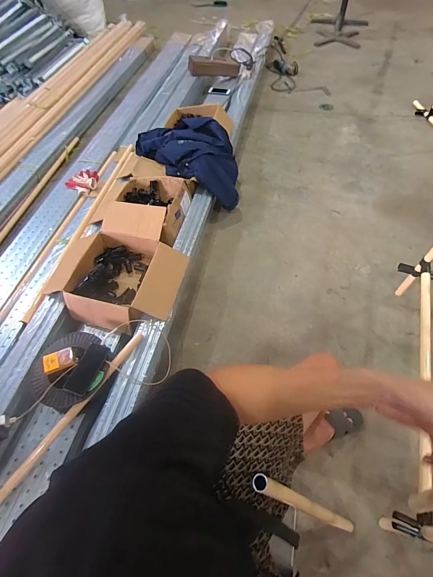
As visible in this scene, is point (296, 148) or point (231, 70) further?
point (231, 70)

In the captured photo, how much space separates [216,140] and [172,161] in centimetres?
24.5

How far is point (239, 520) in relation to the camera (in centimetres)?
48.5

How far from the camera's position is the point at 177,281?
114.4cm

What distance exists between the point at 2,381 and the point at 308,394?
3.241ft

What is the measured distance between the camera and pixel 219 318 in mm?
1239

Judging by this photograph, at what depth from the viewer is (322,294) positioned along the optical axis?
4.253 ft

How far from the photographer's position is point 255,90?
2.319 meters

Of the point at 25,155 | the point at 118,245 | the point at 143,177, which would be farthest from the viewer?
the point at 25,155

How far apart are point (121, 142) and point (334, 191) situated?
1.301 m

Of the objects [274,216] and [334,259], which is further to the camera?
[274,216]

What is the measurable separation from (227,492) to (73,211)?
4.745 feet

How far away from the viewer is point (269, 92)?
7.496 feet

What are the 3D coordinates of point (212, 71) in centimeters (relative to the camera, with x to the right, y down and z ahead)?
(-3.2, -160.3, 221.0)

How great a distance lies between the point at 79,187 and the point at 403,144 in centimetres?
192.3

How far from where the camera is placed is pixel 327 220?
151.9 cm

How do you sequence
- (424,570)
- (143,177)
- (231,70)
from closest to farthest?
(424,570) < (143,177) < (231,70)

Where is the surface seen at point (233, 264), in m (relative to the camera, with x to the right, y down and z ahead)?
(0.079, -0.111, 1.399)

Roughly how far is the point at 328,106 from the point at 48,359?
231.9 centimetres

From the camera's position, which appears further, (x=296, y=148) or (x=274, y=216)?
(x=296, y=148)

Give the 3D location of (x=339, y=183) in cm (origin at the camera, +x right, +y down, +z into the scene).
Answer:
(69.3, -59.5, 169.6)

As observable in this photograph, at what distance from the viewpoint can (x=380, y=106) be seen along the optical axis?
2039 mm

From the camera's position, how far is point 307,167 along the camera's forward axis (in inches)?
70.95
